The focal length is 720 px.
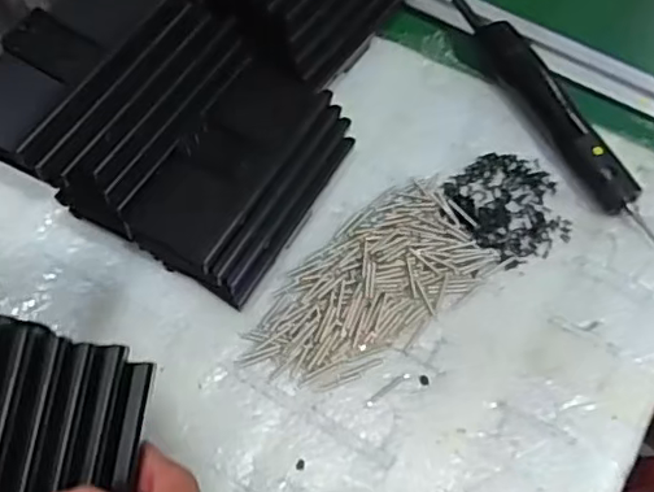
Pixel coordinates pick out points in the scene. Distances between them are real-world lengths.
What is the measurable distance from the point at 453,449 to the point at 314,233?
0.664ft

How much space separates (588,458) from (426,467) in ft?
0.37

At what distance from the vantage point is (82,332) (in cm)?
56.7

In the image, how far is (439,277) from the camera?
0.56m

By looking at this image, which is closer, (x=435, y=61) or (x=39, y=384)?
(x=39, y=384)

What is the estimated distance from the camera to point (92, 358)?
0.35 metres

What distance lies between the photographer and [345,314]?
54.8cm

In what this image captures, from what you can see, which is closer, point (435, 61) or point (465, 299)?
point (465, 299)

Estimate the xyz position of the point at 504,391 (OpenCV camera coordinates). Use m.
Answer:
(0.130, 0.107, 0.524)

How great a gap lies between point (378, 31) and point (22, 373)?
0.47m

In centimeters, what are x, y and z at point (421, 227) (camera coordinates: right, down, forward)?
(7.5, -1.5, 57.1)

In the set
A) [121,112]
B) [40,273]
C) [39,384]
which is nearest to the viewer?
[39,384]

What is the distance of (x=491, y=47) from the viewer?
0.63 metres

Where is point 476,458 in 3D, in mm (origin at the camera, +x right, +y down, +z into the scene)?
(107, 151, 507)

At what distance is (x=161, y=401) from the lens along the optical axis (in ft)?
1.77

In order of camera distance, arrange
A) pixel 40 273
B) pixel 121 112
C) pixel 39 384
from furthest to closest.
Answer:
pixel 40 273
pixel 121 112
pixel 39 384

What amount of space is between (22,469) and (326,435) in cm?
24.5

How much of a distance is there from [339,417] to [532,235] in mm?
211

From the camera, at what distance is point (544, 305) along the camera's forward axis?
1.800ft

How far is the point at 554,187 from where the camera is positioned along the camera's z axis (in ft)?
1.92

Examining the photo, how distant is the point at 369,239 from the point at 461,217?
3.03 inches

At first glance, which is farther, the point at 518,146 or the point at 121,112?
the point at 518,146

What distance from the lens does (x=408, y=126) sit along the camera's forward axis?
2.072ft
